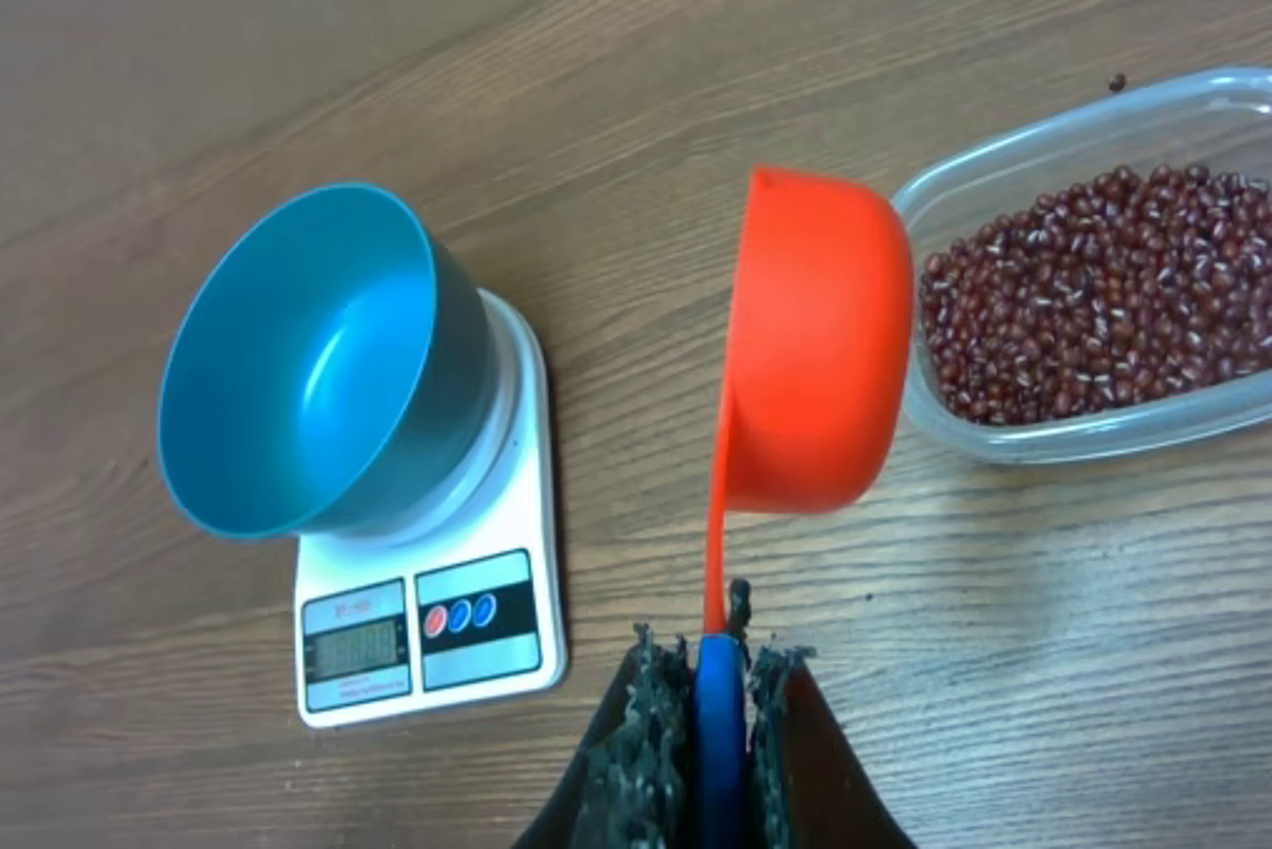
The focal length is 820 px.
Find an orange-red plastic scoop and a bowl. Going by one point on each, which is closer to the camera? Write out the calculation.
Orange-red plastic scoop: at (817, 331), depth ≈ 11.7 cm
Bowl: at (334, 364), depth ≈ 43.7 cm
Depths: 11.7 < 43.7
Closer to the camera: orange-red plastic scoop
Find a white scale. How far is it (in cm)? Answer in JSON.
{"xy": [429, 594], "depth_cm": 39.2}
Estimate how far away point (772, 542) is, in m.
0.357
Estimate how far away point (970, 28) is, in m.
0.406
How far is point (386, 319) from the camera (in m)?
0.431
